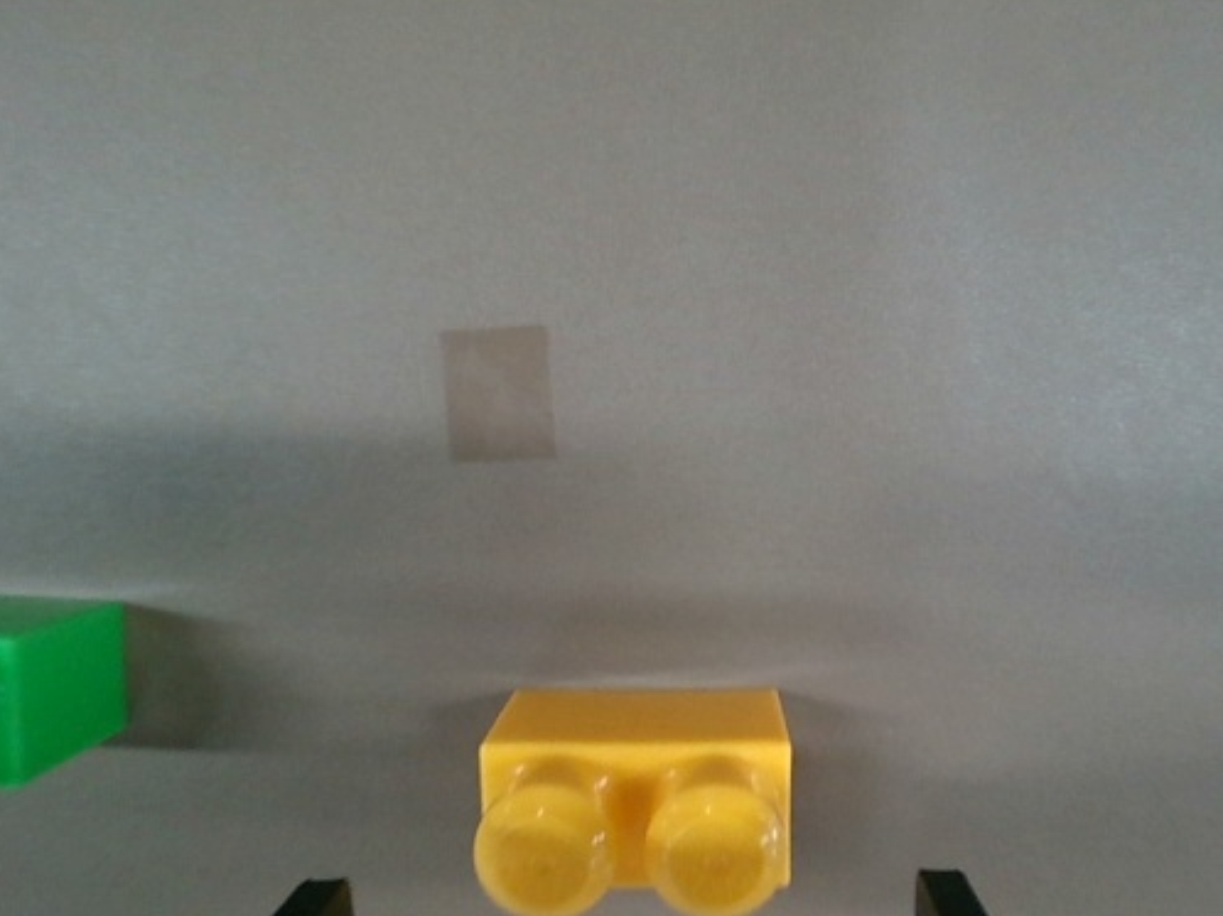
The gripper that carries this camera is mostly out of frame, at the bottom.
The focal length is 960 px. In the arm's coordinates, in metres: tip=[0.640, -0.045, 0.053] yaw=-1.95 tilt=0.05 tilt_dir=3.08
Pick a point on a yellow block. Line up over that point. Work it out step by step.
Yellow block: pixel (656, 791)
Going straight down, the gripper lands at: (643, 862)
Error right in the picture ≈ 0.002 m
Error up in the picture ≈ 0.007 m
Picture right, in the arm's axes = (cos(yaw), sin(yaw)) = (cos(-1.95), sin(-1.95)) = (-0.370, -0.929)
Picture up, in the arm's axes = (-sin(yaw), cos(yaw)) = (0.929, -0.370)
Move = error right × picture right + error up × picture up = 0.002 × (-0.370, -0.929) + 0.007 × (0.929, -0.370) = (0.006, -0.004) m
Goal = tip + move = (0.640, -0.045) + (0.006, -0.004) = (0.646, -0.049) m
Distance to move = √(0.006² + (-0.004)²) = 0.007 m
Lined up to begin with (within 0.02 m)? 0.007 < 0.02, so yes
